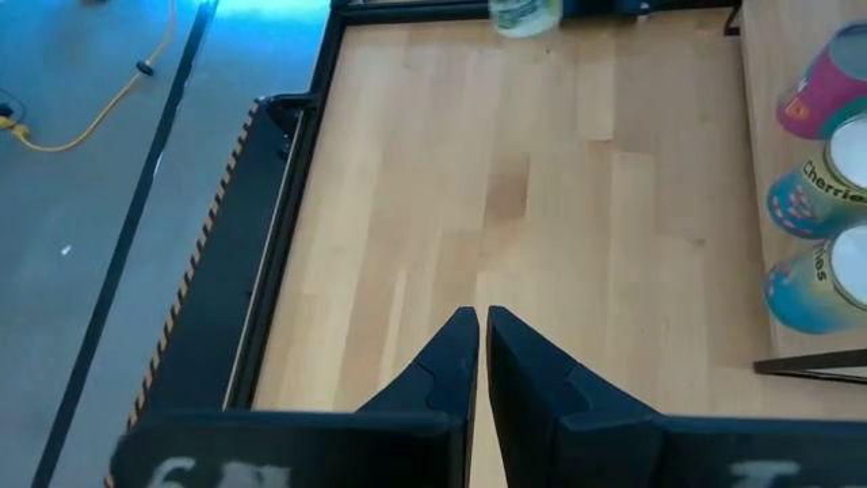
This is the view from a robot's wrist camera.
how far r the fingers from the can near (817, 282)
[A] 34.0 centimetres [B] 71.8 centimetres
A
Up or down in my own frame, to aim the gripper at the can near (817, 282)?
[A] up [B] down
B
